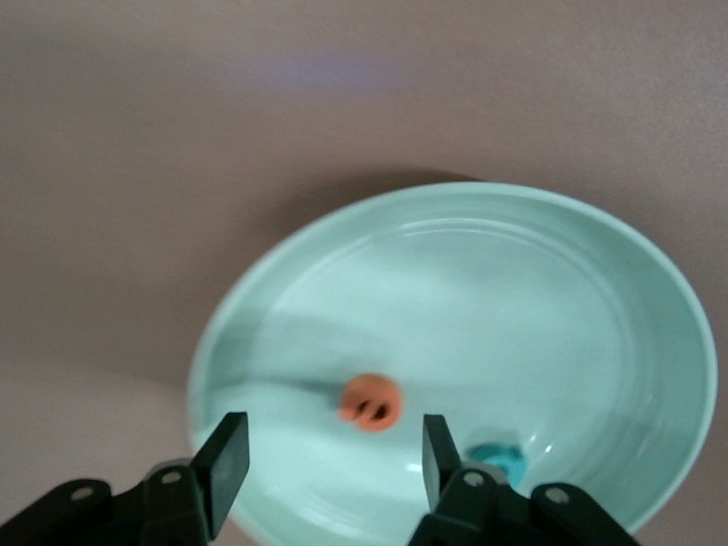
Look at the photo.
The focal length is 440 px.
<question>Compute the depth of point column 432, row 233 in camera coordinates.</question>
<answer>15.8 centimeters</answer>
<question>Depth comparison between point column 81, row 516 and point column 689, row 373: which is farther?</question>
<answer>Point column 689, row 373</answer>
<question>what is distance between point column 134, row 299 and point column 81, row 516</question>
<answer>9.9 centimeters</answer>
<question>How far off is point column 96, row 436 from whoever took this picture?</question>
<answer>21.1 centimeters</answer>
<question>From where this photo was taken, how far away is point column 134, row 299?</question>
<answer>18.1 centimeters</answer>
